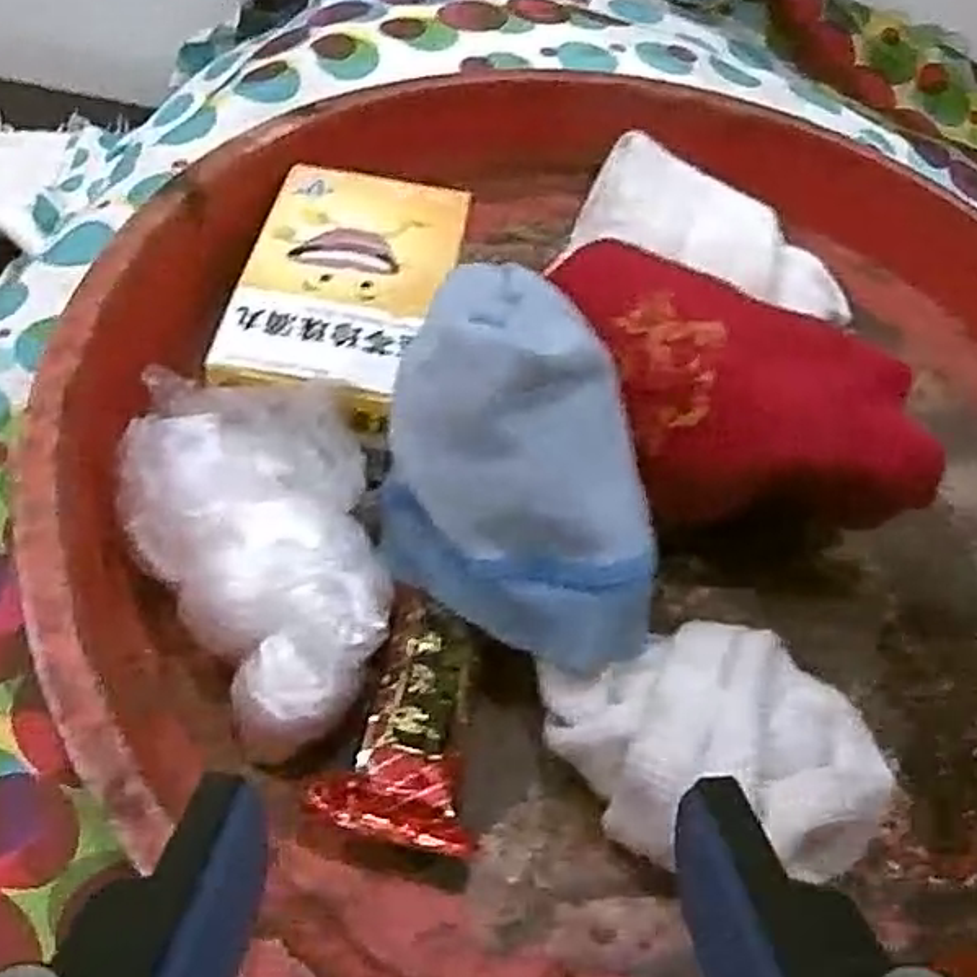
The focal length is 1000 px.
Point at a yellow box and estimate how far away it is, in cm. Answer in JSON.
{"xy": [340, 281], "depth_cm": 23.5}
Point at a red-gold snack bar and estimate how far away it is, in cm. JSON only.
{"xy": [405, 741], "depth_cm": 17.8}
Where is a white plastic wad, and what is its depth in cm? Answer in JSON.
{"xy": [258, 542], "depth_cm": 17.8}
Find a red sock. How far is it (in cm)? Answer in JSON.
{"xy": [747, 395], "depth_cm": 20.4}
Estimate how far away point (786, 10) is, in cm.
41.3
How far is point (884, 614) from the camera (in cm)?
23.8
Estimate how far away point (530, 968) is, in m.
0.174
